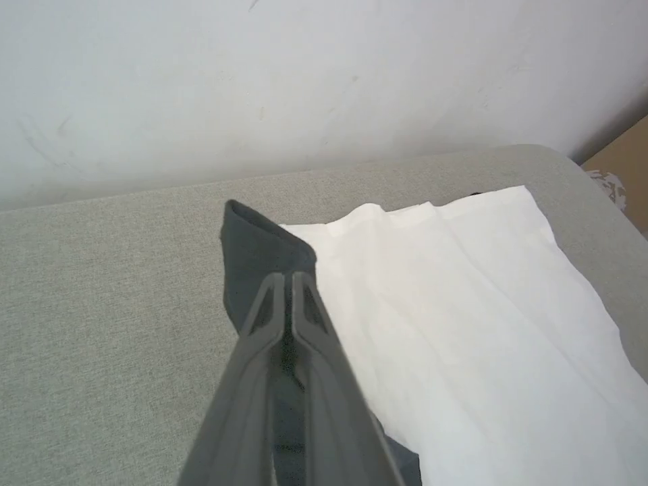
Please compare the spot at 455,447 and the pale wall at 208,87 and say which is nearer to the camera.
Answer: The spot at 455,447.
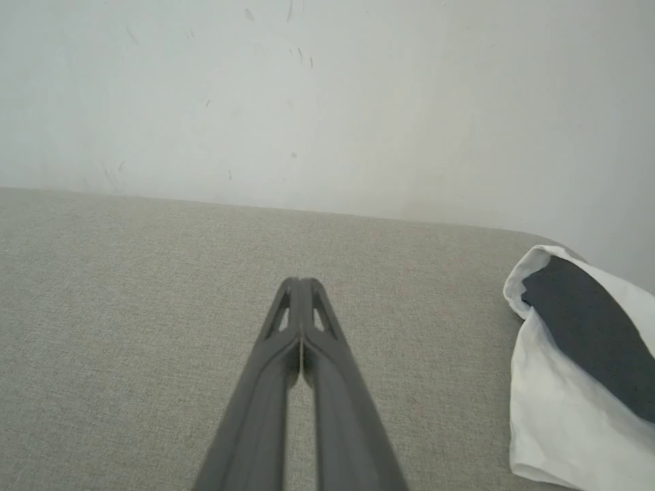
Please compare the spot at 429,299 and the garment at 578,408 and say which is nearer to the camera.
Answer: The garment at 578,408.
